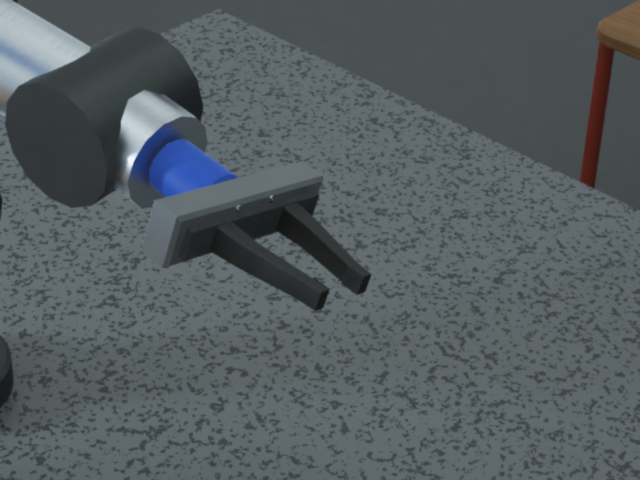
which farther the spot at pixel (151, 170) vs the spot at pixel (373, 446) - the spot at pixel (373, 446)
which farther the spot at pixel (178, 92) vs the spot at pixel (291, 257) - the spot at pixel (291, 257)
which farther the spot at pixel (595, 93) vs the spot at pixel (239, 86) - the spot at pixel (595, 93)
camera depth of the spot at pixel (60, 18) - 364 cm
est. distance the spot at pixel (60, 18) to the spot at pixel (151, 170) - 262 cm
